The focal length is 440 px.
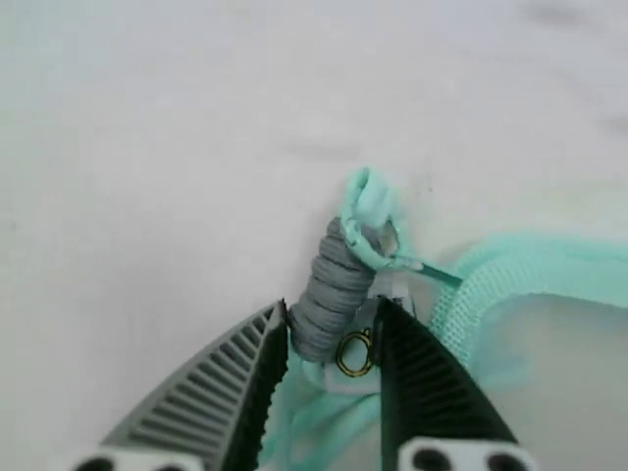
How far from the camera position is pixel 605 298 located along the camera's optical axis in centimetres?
11.8

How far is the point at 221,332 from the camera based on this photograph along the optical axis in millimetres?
146

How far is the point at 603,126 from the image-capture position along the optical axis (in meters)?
0.11

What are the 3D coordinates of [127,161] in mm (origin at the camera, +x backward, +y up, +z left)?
(-141, 24, 59)

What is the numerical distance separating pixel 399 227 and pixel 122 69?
97 mm

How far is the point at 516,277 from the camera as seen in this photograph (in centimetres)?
11.6

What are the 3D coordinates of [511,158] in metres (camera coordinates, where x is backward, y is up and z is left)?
(-0.120, 0.021, -0.053)

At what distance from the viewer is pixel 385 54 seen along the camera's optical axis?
121 millimetres

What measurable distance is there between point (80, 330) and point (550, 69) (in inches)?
6.54

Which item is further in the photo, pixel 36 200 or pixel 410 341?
pixel 36 200

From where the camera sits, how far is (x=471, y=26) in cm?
11.6

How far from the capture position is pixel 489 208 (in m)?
0.13

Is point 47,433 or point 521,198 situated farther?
point 47,433

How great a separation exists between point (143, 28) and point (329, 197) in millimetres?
75

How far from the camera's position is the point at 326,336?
117 millimetres

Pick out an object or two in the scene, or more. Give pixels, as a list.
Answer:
- teal zipper band [511,274]

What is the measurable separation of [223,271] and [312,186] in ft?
0.13
